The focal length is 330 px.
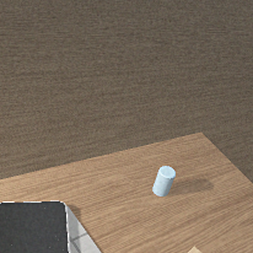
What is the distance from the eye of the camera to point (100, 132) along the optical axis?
70.43 inches

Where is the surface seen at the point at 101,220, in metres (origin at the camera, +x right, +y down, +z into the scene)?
(-0.028, 0.107, 0.375)

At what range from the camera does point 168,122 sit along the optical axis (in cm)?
199.2

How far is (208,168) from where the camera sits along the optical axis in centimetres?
48.4

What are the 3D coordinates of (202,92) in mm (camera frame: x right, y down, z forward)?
(544, -242, 2375)

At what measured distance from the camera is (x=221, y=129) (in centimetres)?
204.5

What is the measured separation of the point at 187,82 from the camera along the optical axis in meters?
2.45

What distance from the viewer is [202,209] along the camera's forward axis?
1.363 ft

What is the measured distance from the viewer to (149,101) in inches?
84.02

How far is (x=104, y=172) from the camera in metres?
0.44

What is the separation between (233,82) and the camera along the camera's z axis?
262.0 cm

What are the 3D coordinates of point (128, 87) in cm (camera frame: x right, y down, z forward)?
(2.0, -24.7, 221.3)
